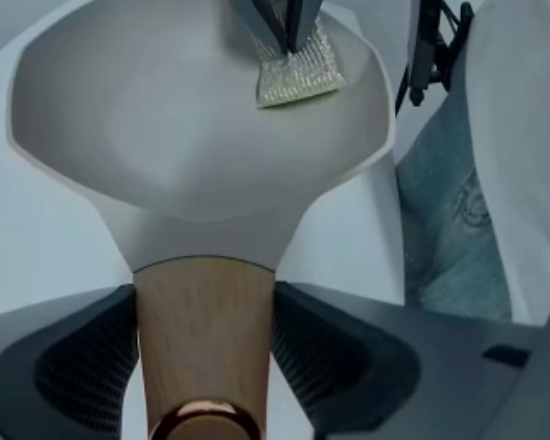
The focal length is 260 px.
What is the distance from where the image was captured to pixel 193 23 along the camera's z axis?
0.222 metres

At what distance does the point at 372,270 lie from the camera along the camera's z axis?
0.780 ft

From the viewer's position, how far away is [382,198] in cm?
26.8

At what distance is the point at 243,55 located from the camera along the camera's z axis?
0.248 metres

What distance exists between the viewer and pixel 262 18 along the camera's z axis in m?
0.201

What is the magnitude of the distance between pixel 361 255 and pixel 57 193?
28.3cm

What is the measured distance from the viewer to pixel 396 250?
25.1 centimetres

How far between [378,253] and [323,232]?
0.056 metres

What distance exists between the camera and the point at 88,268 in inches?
6.93

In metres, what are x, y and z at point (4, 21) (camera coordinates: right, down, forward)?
(-0.882, -0.643, 0.389)

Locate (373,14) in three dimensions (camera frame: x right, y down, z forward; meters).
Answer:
(0.263, -0.454, 0.498)

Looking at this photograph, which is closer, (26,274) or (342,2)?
(26,274)

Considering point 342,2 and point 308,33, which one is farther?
point 342,2

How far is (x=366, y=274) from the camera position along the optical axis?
9.27 inches

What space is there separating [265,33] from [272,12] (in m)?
0.028

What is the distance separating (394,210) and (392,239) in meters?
0.032
